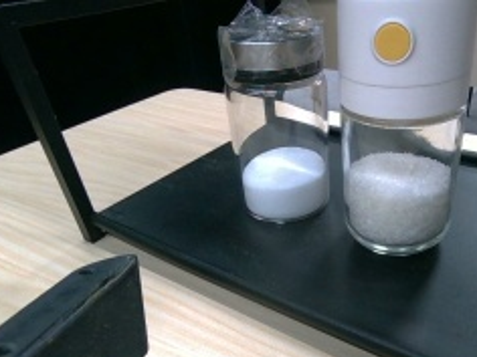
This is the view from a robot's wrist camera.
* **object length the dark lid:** 2.1 inches.
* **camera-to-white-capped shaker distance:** 7.6 inches.
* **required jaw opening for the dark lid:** 1.1 inches.
